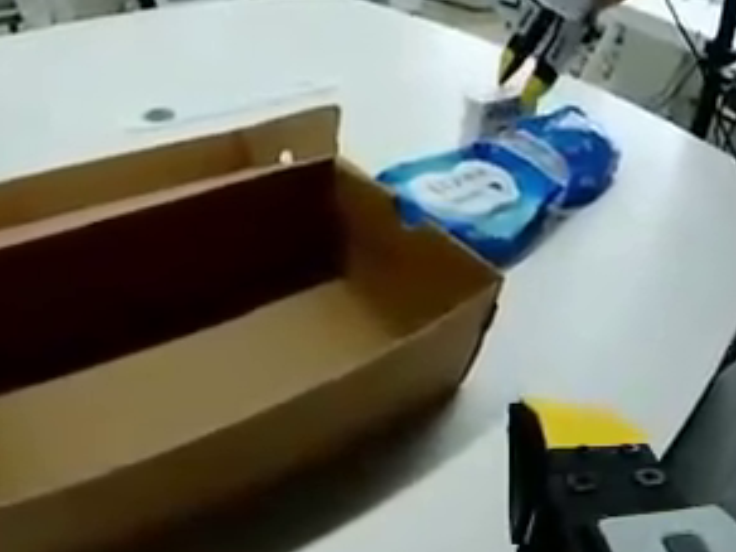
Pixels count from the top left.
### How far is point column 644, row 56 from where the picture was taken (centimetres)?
255.5 cm

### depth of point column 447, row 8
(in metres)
4.470 m

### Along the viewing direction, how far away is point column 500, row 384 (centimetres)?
33.8 cm

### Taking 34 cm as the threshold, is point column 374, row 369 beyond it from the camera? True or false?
False

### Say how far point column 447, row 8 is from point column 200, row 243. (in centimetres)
487.5 cm

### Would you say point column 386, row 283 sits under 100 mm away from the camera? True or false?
False

